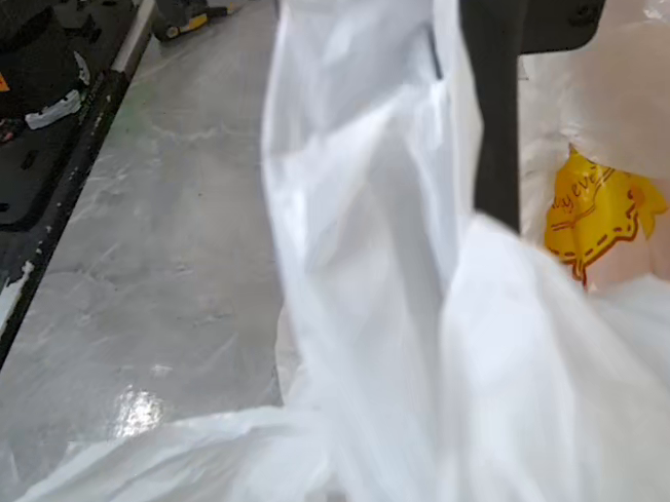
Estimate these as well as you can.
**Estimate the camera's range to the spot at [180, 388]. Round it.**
about 42 centimeters

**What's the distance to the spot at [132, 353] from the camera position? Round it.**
about 43 centimeters

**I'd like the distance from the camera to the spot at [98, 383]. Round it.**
about 43 centimeters

